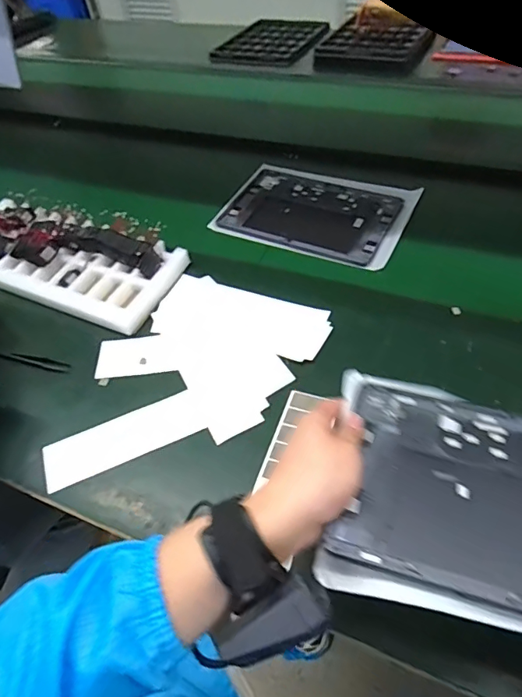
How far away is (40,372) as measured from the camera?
59.2cm

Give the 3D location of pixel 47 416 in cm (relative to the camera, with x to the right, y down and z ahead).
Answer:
(-25.6, 8.2, 55.2)

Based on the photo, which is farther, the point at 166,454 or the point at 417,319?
the point at 417,319

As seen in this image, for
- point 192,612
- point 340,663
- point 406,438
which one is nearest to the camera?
point 192,612

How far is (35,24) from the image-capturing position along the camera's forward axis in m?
1.512

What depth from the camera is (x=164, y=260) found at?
0.644 meters

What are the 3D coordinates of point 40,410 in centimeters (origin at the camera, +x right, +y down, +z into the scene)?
(-26.9, 7.5, 56.2)

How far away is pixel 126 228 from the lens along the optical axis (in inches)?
26.78

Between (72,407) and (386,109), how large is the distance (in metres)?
1.095

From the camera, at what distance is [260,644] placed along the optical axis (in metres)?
0.273

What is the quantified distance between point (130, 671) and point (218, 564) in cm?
7.5

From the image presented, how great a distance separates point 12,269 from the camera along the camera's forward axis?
26.35 inches

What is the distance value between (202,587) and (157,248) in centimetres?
48.0

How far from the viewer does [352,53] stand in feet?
3.596

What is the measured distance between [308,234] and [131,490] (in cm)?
44.9

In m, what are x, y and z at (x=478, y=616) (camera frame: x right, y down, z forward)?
(0.133, 0.163, 0.281)

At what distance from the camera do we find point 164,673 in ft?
0.928

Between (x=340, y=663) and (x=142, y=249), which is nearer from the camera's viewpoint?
(x=142, y=249)

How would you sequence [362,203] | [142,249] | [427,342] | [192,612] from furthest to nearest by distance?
[362,203] > [142,249] > [427,342] > [192,612]

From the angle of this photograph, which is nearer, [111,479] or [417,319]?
[111,479]

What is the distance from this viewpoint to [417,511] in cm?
33.0

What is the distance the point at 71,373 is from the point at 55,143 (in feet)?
2.454

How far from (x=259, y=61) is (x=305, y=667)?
1428 mm
